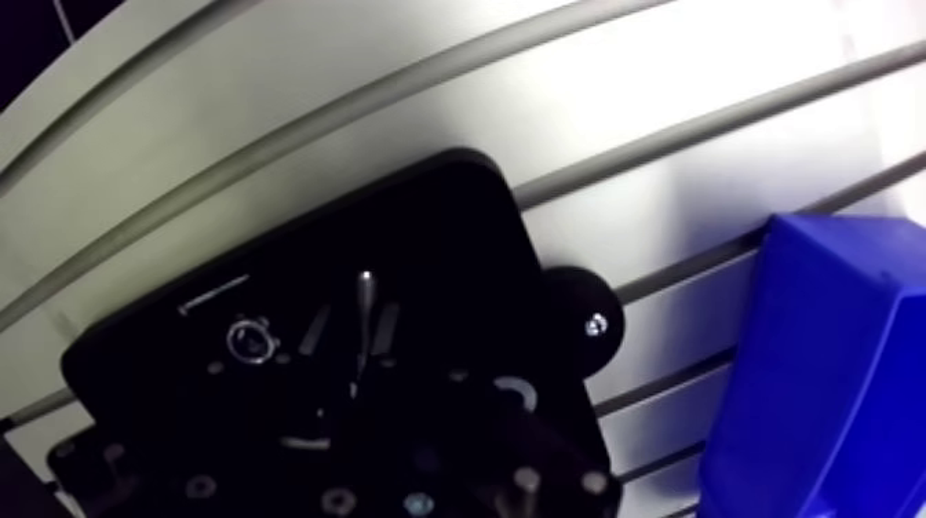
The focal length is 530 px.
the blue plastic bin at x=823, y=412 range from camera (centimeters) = 13.8
